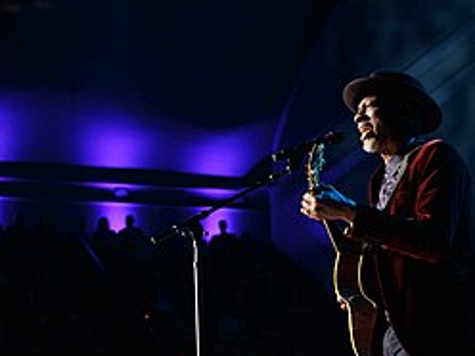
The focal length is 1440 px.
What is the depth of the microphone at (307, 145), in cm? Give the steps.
Edges: (272, 162), (344, 136)
Real span parallel to the image plane ~ 22.8 cm
Span in the image = sqrt((344 - 272)**2 + (162 - 136)**2) = 77 px
Depth = focal length * real span / span in the image = 1440 * 22.8 / 77 = 426.4 cm
